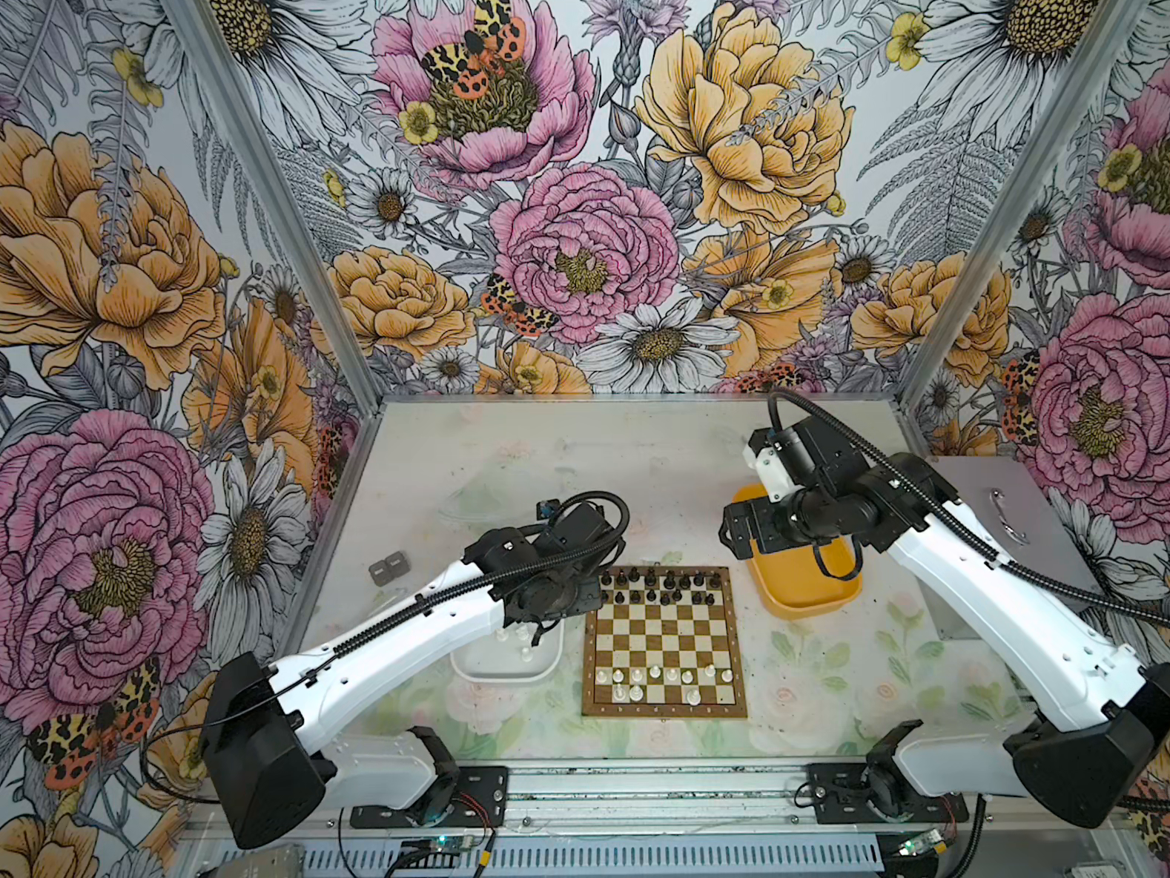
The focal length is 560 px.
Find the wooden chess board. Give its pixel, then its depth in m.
(662, 641), 0.878 m
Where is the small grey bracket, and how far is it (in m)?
(396, 564), 0.962 m
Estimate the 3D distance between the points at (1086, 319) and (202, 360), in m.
1.251
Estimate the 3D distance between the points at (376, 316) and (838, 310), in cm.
92.2
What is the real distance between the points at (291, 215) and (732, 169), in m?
0.737
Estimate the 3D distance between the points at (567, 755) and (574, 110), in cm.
94.5
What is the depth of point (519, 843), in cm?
72.2
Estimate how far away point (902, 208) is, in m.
0.969
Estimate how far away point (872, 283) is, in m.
1.080
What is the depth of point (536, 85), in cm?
83.3
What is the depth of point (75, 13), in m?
0.594
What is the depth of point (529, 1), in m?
0.759
